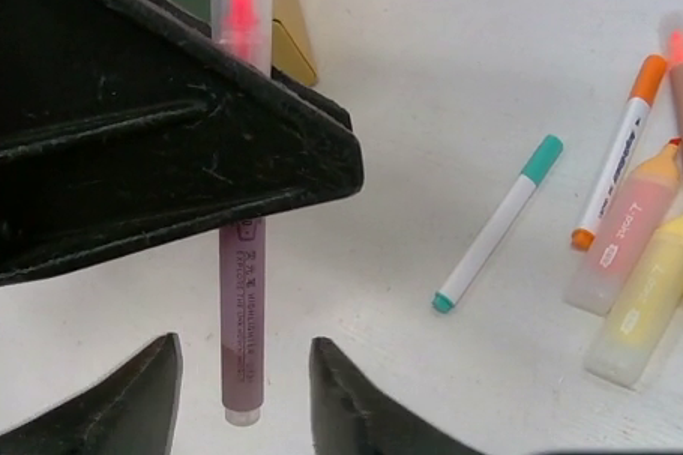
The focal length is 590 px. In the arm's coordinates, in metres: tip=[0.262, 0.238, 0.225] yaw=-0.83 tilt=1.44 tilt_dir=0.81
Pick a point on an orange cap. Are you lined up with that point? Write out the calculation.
Orange cap: pixel (653, 66)
Going straight down, the gripper lands at: (244, 352)
Gap right in the picture ≈ 0.148 m
Gap up in the picture ≈ 0.215 m
Picture right, in the arm's axes = (cos(yaw), sin(yaw)) = (cos(-0.83), sin(-0.83)) = (0.675, -0.738)
Picture up, in the arm's axes = (-sin(yaw), cos(yaw)) = (0.738, 0.675)
Move = gap right * picture right + gap up * picture up = 0.148 * (0.675, -0.738) + 0.215 * (0.738, 0.675) = (0.259, 0.036) m
New position = tip + move = (0.262, 0.238) + (0.259, 0.036) = (0.521, 0.274) m
Length of the move = sqrt(0.259^2 + 0.036^2) = 0.261 m
Lined up (within 0.02 m)? 0.261 >= 0.02, so no
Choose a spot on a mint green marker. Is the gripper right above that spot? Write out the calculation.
Mint green marker: pixel (547, 153)
Going straight down, the gripper lands at: (244, 352)
Gap right in the picture ≈ 0.082 m
Gap up in the picture ≈ 0.182 m
Picture right, in the arm's axes = (cos(yaw), sin(yaw)) = (cos(-0.83), sin(-0.83)) = (0.675, -0.738)
Picture up, in the arm's axes = (-sin(yaw), cos(yaw)) = (0.738, 0.675)
Move = gap right * picture right + gap up * picture up = 0.082 * (0.675, -0.738) + 0.182 * (0.738, 0.675) = (0.190, 0.062) m
New position = tip + move = (0.262, 0.238) + (0.190, 0.062) = (0.452, 0.300) m
Length of the move = sqrt(0.190^2 + 0.062^2) = 0.200 m
Lined up (within 0.02 m)? 0.200 >= 0.02, so no
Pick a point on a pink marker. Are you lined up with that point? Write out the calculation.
Pink marker: pixel (640, 203)
Going straight down, the gripper lands at: (244, 352)
Gap right in the picture ≈ 0.116 m
Gap up in the picture ≈ 0.128 m
Picture right, in the arm's axes = (cos(yaw), sin(yaw)) = (cos(-0.83), sin(-0.83)) = (0.675, -0.738)
Picture up, in the arm's axes = (-sin(yaw), cos(yaw)) = (0.738, 0.675)
Move = gap right * picture right + gap up * picture up = 0.116 * (0.675, -0.738) + 0.128 * (0.738, 0.675) = (0.173, 0.001) m
New position = tip + move = (0.262, 0.238) + (0.173, 0.001) = (0.435, 0.239) m
Length of the move = sqrt(0.173^2 + 0.001^2) = 0.173 m
Lined up (within 0.02 m)? 0.173 >= 0.02, so no
